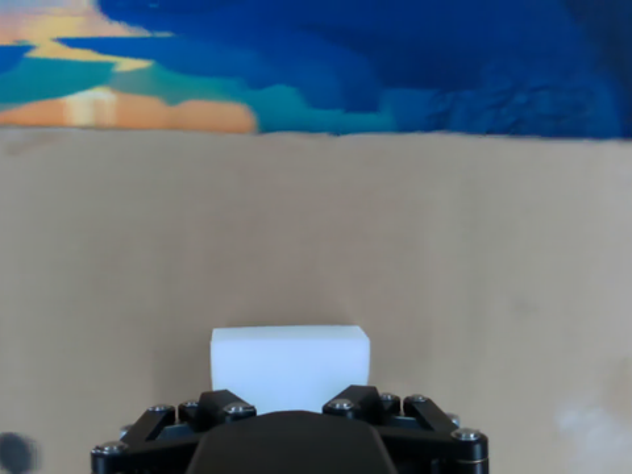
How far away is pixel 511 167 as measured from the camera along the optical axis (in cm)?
29.6

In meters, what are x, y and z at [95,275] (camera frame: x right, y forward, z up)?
(-0.106, 0.283, -0.019)

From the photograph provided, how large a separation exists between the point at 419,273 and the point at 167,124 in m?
0.142

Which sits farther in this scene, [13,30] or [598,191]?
[598,191]

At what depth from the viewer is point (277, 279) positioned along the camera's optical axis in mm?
289

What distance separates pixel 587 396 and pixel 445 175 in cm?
13.3

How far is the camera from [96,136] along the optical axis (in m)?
0.281

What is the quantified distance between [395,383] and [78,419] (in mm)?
156

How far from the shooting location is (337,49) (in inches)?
11.39

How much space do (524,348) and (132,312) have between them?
194 millimetres

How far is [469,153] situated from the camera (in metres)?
0.294

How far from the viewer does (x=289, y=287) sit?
0.951 ft

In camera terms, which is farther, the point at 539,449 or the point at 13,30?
the point at 539,449

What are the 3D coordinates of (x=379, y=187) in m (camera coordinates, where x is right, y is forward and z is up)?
(0.031, 0.291, 0.024)

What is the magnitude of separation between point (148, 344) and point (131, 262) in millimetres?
41

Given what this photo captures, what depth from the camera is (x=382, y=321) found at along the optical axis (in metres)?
0.294

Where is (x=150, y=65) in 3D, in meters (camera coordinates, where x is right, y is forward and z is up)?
(-0.079, 0.282, 0.082)

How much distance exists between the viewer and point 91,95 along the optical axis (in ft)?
0.921

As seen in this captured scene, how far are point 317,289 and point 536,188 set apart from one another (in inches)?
4.64

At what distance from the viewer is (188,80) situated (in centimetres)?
28.4
